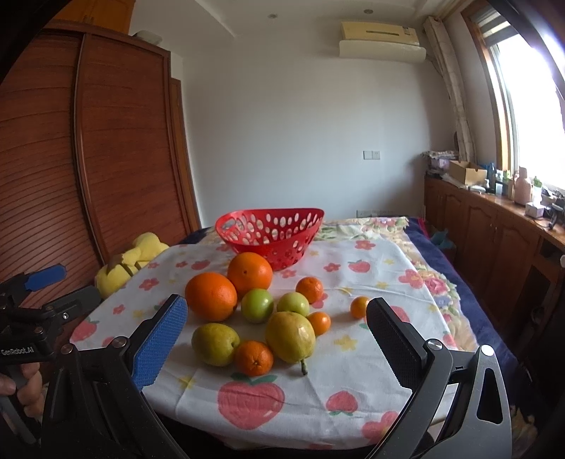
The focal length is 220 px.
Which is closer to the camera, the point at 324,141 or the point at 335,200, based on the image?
the point at 324,141

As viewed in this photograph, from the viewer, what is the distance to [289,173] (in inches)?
84.91

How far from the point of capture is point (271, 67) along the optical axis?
5.726 ft

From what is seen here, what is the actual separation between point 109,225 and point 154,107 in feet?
2.547

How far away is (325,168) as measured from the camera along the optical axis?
6.756ft

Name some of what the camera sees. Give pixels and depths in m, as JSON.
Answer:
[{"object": "red perforated basket", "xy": [270, 230], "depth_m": 0.592}]

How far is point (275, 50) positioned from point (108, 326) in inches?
98.02

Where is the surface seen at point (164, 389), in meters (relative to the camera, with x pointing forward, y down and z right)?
(0.201, 0.204, -0.147)

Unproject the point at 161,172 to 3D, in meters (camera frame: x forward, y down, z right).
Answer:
(1.167, -0.373, -0.704)

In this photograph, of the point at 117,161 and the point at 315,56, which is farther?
the point at 315,56

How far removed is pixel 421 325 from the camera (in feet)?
0.828

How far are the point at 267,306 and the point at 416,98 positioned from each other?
2394 mm

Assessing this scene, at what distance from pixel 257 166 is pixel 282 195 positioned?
399 millimetres

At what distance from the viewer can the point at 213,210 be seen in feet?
8.172

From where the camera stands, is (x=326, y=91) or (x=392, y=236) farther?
(x=326, y=91)

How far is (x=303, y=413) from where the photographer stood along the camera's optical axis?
172 millimetres

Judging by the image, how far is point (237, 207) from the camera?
2418mm

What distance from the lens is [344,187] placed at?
6.856 ft
